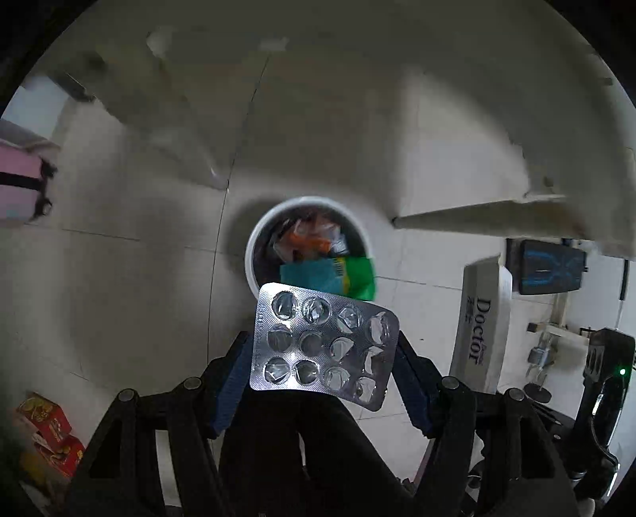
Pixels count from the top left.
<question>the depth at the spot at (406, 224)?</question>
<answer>71.2 cm</answer>
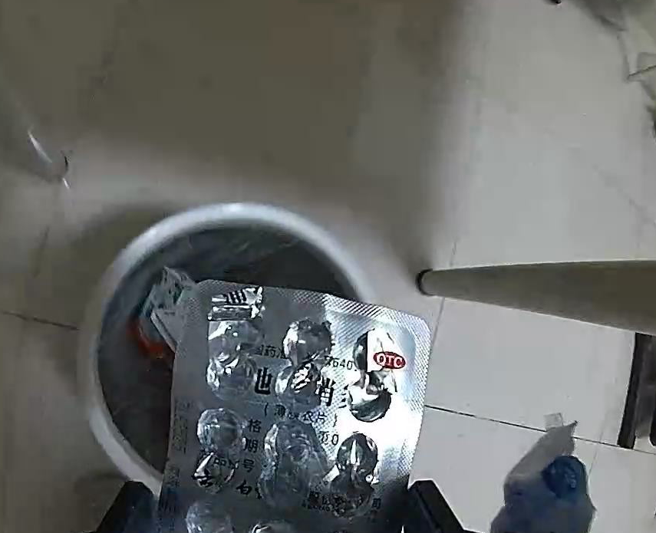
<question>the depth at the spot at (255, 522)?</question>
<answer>11.7 cm</answer>
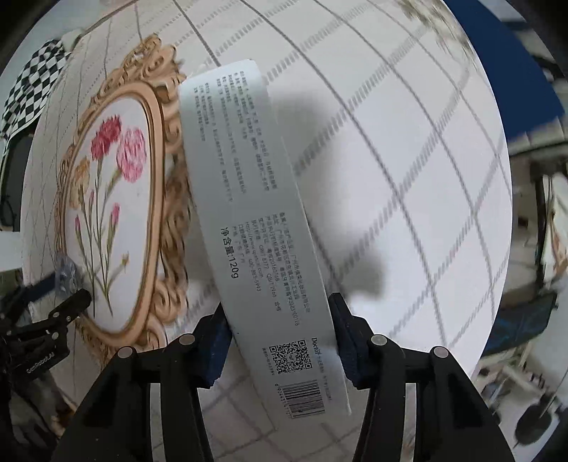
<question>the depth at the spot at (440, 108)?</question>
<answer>9.7 cm</answer>
